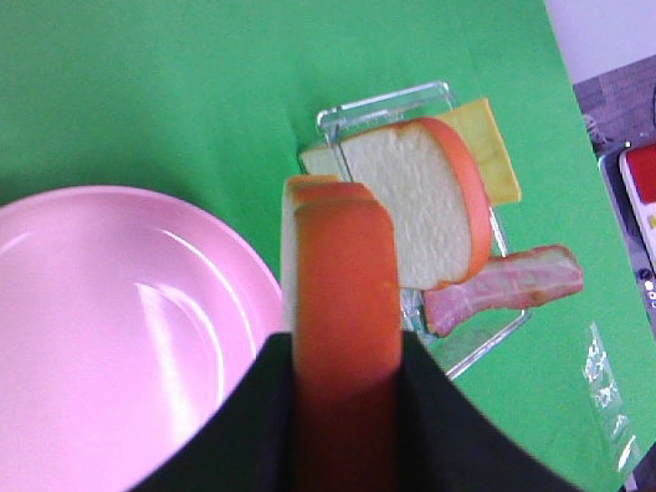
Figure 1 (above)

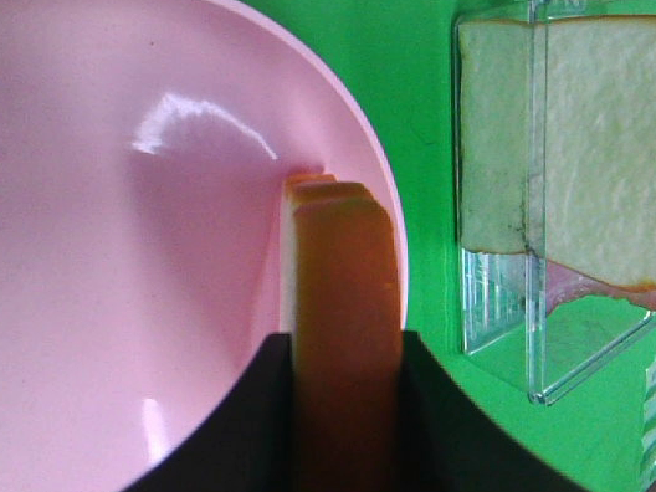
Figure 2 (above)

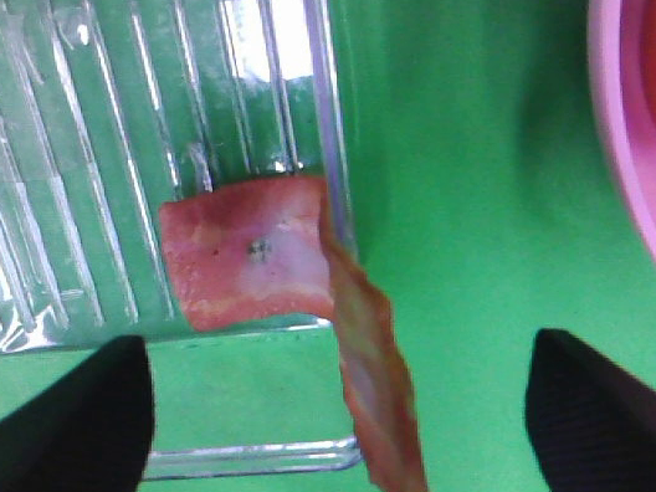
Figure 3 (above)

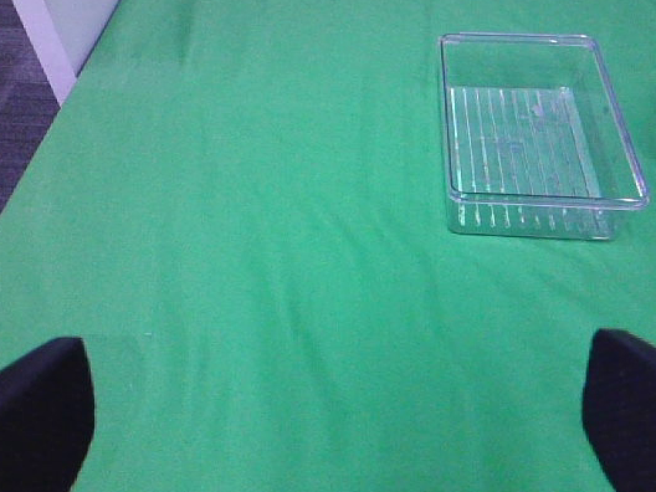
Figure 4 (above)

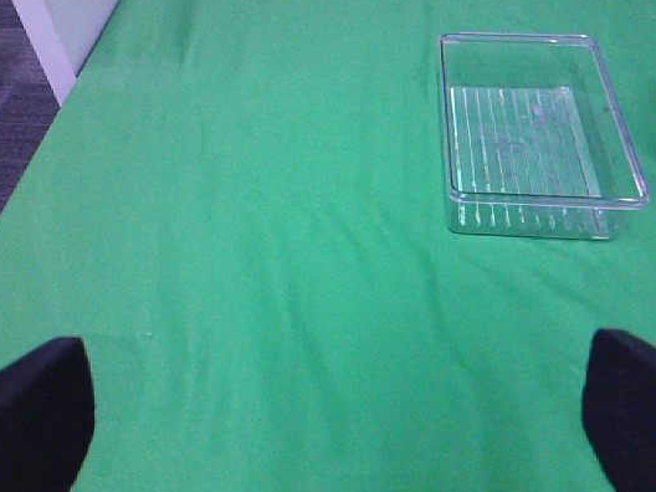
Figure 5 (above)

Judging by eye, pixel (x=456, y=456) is 35.7 centimetres from the camera.
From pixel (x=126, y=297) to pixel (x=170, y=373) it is 6.8 centimetres.
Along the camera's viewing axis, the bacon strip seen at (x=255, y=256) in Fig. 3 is 17.4 centimetres out.
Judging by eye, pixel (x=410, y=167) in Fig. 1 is 33.8 centimetres from the camera.
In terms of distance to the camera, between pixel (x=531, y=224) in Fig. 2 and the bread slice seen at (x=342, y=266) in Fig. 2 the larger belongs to pixel (x=531, y=224) in Fig. 2.
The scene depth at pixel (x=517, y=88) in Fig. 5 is 55.4 centimetres.
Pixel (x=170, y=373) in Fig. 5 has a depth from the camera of 39.0 centimetres.
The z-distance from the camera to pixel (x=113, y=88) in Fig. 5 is 56.0 centimetres.
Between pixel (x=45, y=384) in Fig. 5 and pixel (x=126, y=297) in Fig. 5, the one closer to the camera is pixel (x=45, y=384) in Fig. 5.
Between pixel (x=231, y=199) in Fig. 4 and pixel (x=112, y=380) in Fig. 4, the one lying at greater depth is pixel (x=231, y=199) in Fig. 4.
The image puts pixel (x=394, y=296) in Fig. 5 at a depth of 42.2 centimetres.
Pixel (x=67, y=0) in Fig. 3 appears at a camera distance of 15.2 centimetres.
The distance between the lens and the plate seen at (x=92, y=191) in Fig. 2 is 18.2 centimetres.
